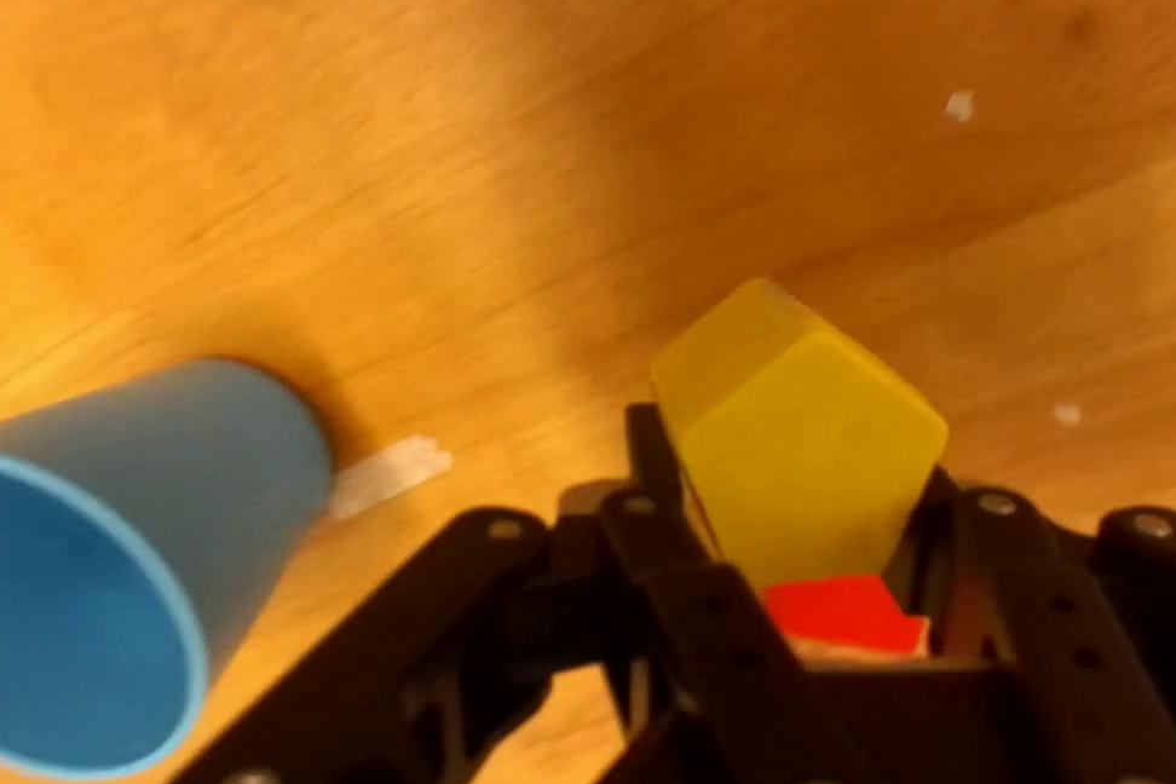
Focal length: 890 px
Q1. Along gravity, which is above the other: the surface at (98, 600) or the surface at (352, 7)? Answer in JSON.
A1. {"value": "surface at (98, 600)"}

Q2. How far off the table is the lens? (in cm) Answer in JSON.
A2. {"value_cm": 20.2}

